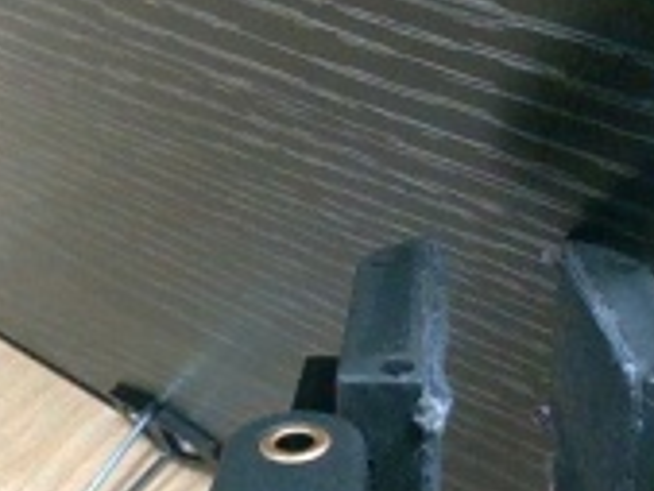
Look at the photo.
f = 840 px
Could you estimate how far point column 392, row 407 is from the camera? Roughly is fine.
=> 8 cm
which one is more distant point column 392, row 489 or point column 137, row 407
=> Point column 137, row 407
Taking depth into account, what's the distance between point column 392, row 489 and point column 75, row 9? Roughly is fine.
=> 11 cm
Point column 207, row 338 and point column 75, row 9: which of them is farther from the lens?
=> Point column 207, row 338
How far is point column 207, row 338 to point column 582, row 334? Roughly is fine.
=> 16 cm
